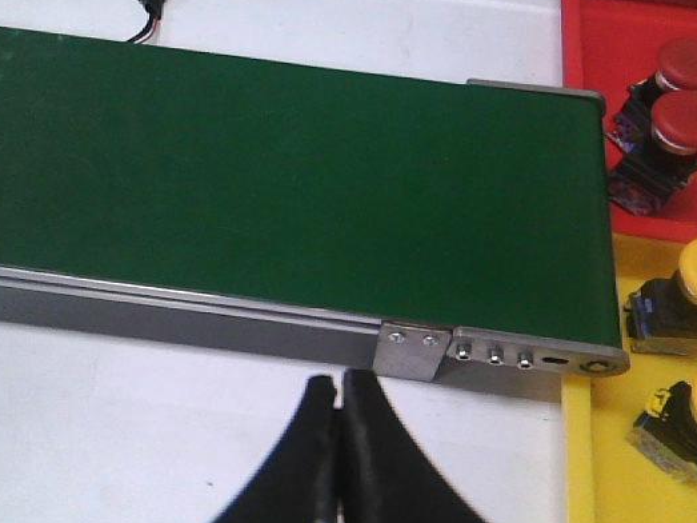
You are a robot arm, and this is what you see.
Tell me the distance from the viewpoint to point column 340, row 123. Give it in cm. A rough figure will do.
36 cm
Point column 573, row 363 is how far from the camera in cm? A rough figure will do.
31 cm
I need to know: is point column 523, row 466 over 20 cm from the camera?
yes
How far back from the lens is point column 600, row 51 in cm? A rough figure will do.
49 cm
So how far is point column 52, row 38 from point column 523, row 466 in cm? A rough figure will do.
35 cm
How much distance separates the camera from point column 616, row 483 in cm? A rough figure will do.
34 cm
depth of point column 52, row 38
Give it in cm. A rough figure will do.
37 cm
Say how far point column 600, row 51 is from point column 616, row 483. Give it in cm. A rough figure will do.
31 cm
